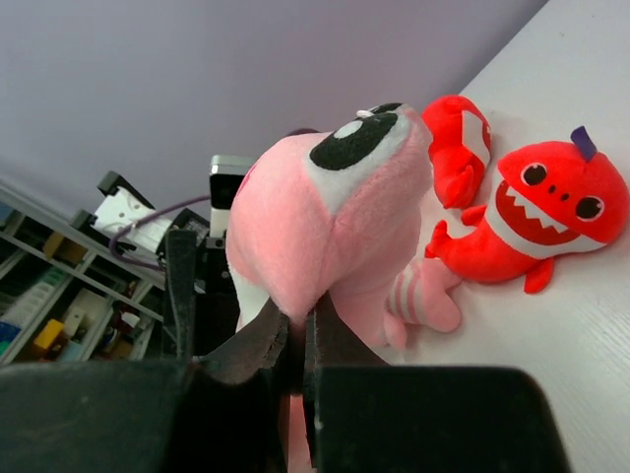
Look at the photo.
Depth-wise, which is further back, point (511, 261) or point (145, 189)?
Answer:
I'd go with point (145, 189).
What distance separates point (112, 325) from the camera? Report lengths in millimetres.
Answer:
It's roughly 2591 mm from the lens.
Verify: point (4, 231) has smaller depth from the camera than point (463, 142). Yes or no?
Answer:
No
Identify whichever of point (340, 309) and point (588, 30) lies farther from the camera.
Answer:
The farther one is point (588, 30).
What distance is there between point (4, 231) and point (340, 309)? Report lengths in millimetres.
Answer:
The distance is about 2747 mm.
